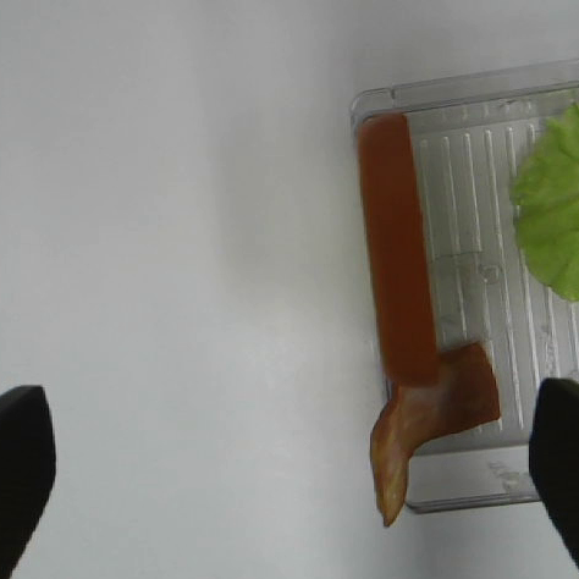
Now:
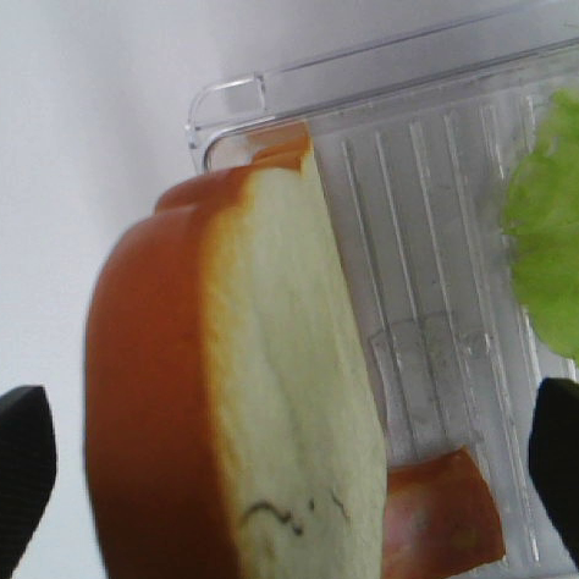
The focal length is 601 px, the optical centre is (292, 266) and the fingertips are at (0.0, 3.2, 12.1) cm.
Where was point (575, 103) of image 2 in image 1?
[557, 127]
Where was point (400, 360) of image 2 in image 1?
[440, 282]
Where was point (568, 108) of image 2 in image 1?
[553, 130]
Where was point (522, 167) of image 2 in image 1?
[526, 164]
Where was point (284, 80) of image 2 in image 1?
[404, 92]
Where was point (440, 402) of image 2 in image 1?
[464, 311]
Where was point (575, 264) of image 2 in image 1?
[554, 223]
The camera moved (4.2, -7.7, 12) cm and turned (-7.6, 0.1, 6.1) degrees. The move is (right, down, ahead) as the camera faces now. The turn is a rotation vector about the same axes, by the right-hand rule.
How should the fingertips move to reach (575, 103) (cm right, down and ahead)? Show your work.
In image 1: (557, 127)
Lens distortion: small
Corrected for the turn = (557, 127) rotated by (7.6, -0.1, -6.1) degrees = (546, 11)
Shift in y = 11 - 103 = -92 px
Pixels from centre = 11 - 266 = -255 px
Depth = (focal length · move down - pixels from centre · move ahead) / shift = (601 · (-7.7) - (-255) · 12) / (-92) = (-4627.7 - (-3060)) / (-92) = -1567.7 / (-92) = 17.0 cm
Right of the camera = (x - centre x) · depth / focal length = (575 - 292) · 17.0 / 601 = 8.0 cm
Down from the camera = (y - centre y) · depth / focal length = (103 - 266) · 17.0 / 601 = -4.6 cm
From the fingertips = (right, down, depth) - fingertips = (8.0, -4.6, 17.0) - (0.0, 3.2, 12.1) = (8.0, -7.8, 4.9) cm
Between the fingers? no
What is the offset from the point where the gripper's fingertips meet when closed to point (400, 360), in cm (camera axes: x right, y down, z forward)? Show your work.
In image 1: (440, 282)
Lens distortion: small
Corrected for the turn = (440, 282) rotated by (7.6, -0.1, -6.1) degrees = (437, 186)
Shift in y = 186 - 360 = -174 px
Pixels from centre = 186 - 266 = -80 px
Depth = (focal length · move down - pixels from centre · move ahead) / shift = (601 · (-7.7) - (-80) · 12) / (-174) = (-4627.7 - (-960)) / (-174) = -3667.7 / (-174) = 21.1 cm
Right of the camera = (x - centre x) · depth / focal length = (400 - 292) · 21.1 / 601 = 3.8 cm
Down from the camera = (y - centre y) · depth / focal length = (360 - 266) · 21.1 / 601 = 3.3 cm
From the fingertips = (right, down, depth) - fingertips = (3.8, 3.3, 21.1) - (0.0, 3.2, 12.1) = (3.8, 0.1, 9.0) cm
Between the fingers? no
